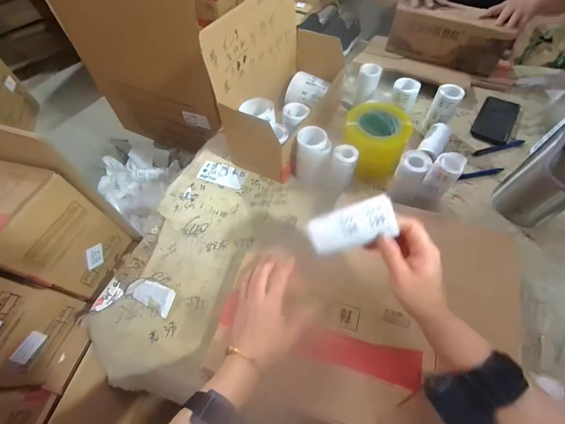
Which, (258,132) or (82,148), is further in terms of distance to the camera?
(82,148)

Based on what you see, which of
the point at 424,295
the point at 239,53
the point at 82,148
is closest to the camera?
the point at 424,295

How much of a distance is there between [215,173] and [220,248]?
7.08 inches

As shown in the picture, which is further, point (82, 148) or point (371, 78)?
point (82, 148)

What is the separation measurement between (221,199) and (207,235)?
8.4 centimetres

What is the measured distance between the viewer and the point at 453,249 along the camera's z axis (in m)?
0.45

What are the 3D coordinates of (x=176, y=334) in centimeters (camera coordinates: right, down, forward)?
(-16.5, 19.2, 42.9)

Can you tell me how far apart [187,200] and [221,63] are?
0.851 ft

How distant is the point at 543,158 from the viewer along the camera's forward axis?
42.3 cm

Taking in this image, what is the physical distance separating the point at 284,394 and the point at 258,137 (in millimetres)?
401

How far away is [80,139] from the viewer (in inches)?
59.39

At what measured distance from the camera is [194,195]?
1.837ft

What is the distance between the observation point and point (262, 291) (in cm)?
39.1

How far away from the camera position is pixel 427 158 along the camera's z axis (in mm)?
464

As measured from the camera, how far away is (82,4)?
718 millimetres

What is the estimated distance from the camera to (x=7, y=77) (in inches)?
62.24

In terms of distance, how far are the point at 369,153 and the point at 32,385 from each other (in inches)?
26.85

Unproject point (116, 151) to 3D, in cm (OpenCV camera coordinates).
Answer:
(-60.5, -22.1, 99.8)

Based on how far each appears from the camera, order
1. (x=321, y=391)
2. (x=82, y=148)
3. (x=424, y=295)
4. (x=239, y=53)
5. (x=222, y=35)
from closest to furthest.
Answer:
(x=424, y=295) → (x=321, y=391) → (x=222, y=35) → (x=239, y=53) → (x=82, y=148)

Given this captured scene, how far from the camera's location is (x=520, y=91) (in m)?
0.77

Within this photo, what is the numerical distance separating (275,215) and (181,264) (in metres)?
0.19

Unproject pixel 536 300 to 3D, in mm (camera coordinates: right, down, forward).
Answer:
(417, 145, 449)

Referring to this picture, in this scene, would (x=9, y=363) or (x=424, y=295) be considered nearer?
(x=424, y=295)
